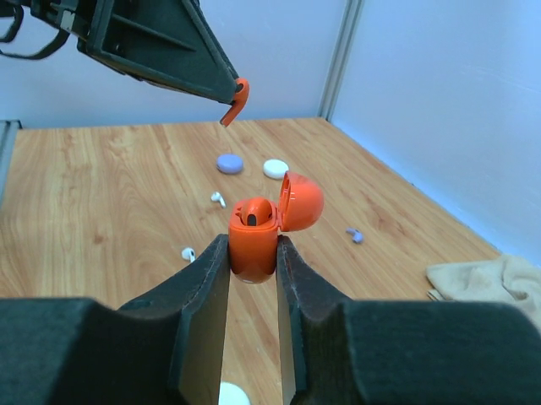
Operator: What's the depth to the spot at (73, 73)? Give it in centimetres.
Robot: 62.9 centimetres or so.
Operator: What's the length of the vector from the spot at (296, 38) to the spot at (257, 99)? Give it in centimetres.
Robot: Around 17.2 centimetres.
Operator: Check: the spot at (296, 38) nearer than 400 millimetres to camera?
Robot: no
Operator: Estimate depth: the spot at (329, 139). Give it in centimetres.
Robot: The spot at (329, 139) sits about 80.9 centimetres away.
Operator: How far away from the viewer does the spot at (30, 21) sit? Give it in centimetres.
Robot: 55.8 centimetres.
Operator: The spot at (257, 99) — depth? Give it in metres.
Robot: Estimated at 0.838 metres.
